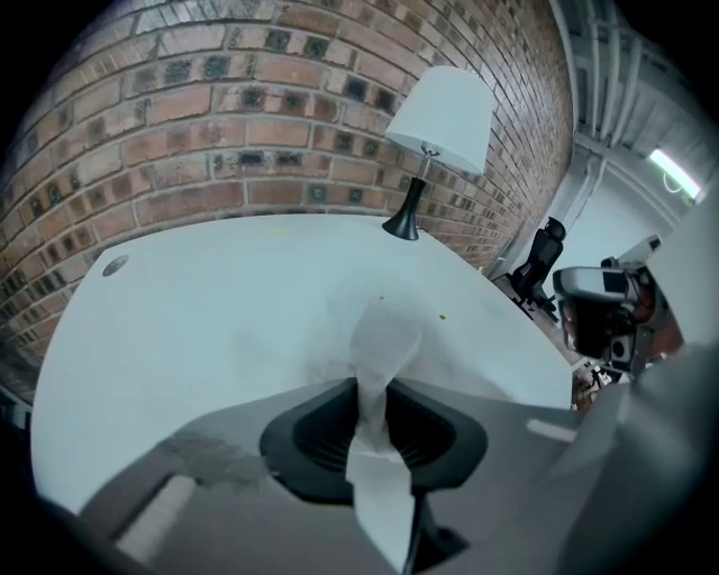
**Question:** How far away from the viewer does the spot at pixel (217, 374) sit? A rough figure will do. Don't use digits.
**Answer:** ten centimetres

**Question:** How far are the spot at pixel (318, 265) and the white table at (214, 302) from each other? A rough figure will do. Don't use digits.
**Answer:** fourteen centimetres

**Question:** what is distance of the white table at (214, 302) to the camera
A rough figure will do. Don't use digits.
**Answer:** fifteen centimetres

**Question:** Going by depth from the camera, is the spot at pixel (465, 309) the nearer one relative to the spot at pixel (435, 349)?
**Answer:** no

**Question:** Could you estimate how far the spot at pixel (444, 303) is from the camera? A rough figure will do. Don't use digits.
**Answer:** twenty-four centimetres

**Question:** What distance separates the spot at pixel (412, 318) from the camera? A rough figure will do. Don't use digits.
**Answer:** twenty centimetres

